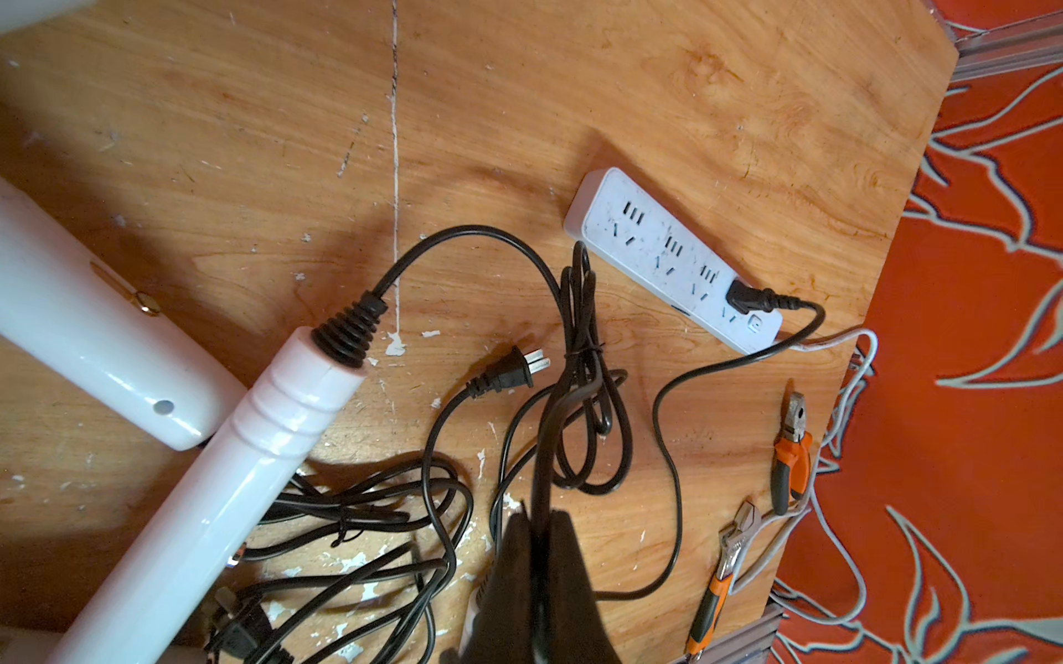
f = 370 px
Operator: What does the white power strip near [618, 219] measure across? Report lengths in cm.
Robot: 4.9 centimeters
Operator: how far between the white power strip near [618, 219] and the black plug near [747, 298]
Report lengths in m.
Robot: 0.128 meters
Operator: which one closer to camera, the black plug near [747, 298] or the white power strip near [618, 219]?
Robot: The white power strip
